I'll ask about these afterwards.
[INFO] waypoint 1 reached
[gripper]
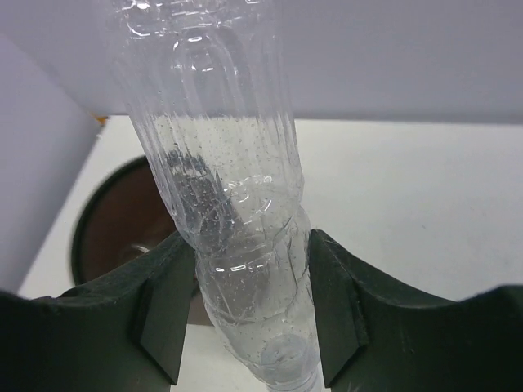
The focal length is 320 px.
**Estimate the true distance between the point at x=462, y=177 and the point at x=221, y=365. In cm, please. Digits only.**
48.9

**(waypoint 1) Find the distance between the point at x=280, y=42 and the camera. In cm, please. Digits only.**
50.4

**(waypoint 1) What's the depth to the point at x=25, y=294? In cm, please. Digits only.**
65.8

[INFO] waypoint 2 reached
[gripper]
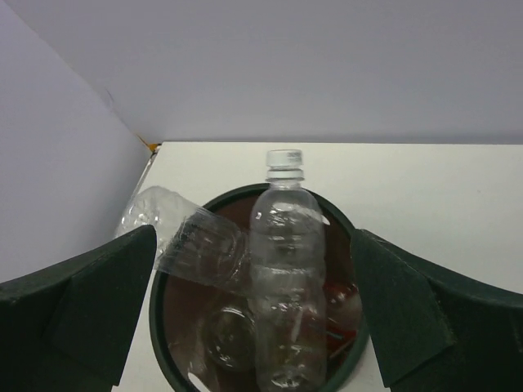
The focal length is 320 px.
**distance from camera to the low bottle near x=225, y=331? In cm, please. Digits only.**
30.8

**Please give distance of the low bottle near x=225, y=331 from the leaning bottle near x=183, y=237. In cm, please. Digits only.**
11.5

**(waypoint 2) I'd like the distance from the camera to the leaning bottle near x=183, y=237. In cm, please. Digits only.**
25.4

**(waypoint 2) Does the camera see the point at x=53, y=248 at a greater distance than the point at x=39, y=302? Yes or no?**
Yes.

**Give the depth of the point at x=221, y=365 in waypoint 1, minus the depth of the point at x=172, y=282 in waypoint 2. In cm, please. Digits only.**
18.6

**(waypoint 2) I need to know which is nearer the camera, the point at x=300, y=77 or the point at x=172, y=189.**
point at x=300, y=77

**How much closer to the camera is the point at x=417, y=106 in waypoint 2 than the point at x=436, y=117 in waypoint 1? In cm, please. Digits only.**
8.4

